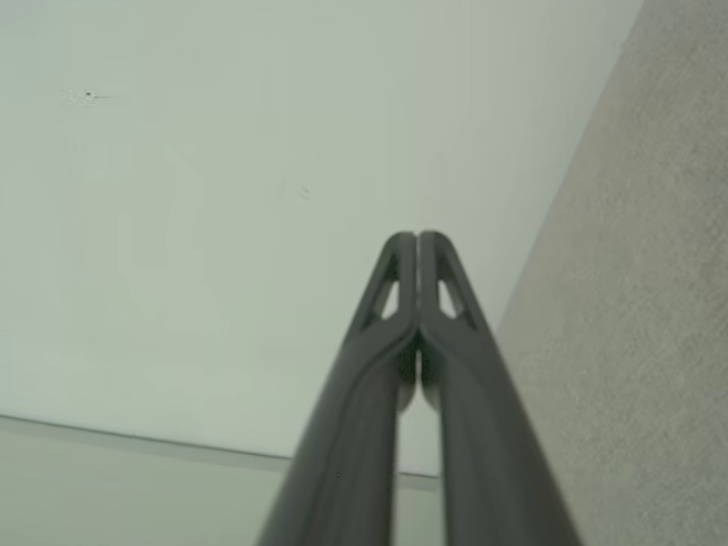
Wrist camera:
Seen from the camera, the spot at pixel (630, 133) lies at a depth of 31.7 centimetres.
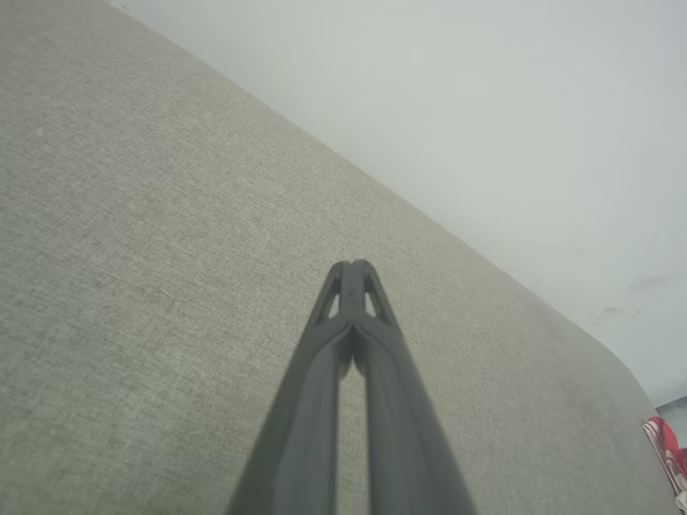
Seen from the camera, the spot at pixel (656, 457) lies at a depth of 41.9 centimetres.
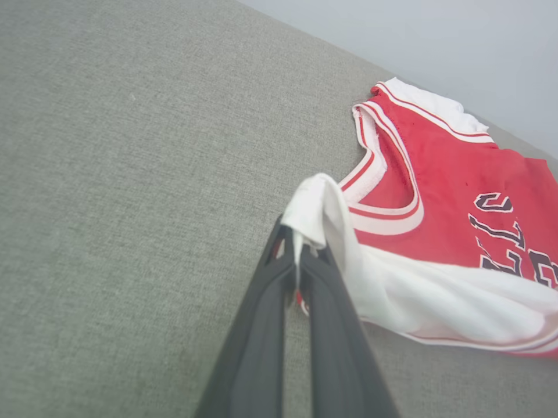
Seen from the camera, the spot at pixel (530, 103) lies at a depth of 54.4 centimetres.
